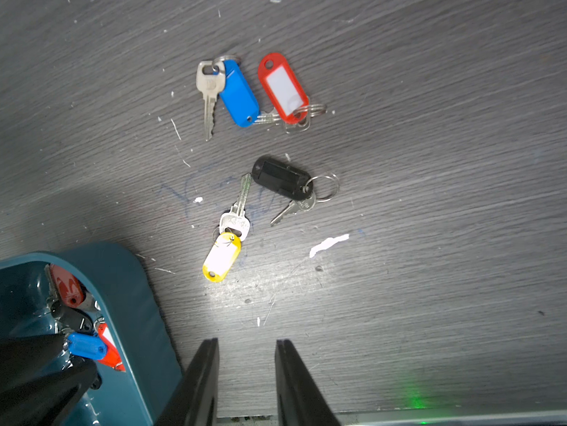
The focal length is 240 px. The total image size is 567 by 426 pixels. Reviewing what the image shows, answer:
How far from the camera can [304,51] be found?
17.0cm

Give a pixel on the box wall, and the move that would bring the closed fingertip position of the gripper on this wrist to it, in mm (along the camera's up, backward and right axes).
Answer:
[141,295], offset (-17, -103, -115)

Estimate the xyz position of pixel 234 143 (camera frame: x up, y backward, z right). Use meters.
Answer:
(0.051, -0.186, -0.040)

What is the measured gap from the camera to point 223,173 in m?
0.19

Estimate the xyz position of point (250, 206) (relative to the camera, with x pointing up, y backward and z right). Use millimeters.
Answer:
(5, -196, -29)

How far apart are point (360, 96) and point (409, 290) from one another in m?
0.14

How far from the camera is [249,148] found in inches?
7.31

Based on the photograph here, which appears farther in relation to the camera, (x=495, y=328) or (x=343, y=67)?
(x=495, y=328)

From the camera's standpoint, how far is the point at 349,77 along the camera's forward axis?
17.2 centimetres

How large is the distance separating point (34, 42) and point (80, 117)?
6.9cm

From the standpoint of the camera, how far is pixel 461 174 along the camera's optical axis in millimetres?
180

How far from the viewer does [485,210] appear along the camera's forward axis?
18.4cm

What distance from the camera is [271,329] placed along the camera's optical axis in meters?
0.22

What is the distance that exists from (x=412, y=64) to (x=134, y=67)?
20.5cm

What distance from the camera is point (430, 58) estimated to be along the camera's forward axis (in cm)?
16.7

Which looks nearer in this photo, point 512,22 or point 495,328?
point 512,22

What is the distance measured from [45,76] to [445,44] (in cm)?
31.1
